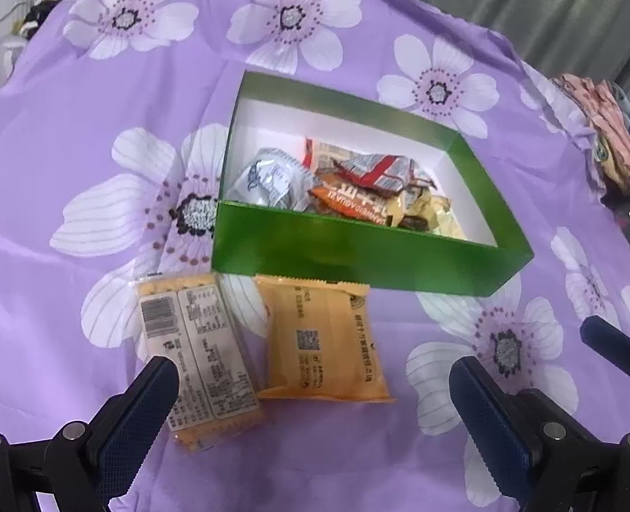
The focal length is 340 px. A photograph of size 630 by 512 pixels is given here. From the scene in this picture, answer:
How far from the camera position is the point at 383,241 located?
0.730ft

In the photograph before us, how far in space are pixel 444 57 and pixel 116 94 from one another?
1.804 ft

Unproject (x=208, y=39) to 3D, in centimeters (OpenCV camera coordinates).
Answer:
(-18.3, -37.3, 47.6)

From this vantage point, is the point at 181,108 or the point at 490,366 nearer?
the point at 490,366

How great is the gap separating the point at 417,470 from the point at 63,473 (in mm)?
205

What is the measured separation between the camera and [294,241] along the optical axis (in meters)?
0.214

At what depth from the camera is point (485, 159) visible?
0.517 metres

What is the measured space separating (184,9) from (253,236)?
19.87 inches

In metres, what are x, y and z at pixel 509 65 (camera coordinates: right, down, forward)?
(0.383, -0.378, 0.509)

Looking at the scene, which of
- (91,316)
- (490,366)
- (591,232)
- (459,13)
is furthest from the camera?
(459,13)

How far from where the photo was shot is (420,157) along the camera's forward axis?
1.338 feet

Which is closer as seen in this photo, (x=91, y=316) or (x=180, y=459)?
(x=180, y=459)

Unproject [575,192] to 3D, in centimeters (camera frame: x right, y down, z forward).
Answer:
(61.3, -15.2, 61.2)

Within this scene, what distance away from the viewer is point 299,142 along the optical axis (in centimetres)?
36.2

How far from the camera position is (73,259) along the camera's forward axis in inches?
7.69

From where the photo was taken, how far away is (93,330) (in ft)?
0.571

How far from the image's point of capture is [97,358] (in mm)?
165

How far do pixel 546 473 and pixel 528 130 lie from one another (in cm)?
69.3

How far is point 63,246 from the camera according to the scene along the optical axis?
19.7 centimetres

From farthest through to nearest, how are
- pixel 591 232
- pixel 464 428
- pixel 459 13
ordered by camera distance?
pixel 459 13, pixel 591 232, pixel 464 428

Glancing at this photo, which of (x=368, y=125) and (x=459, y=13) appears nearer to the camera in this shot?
(x=368, y=125)

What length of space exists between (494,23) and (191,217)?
3.873ft

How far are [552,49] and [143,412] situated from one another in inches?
57.34
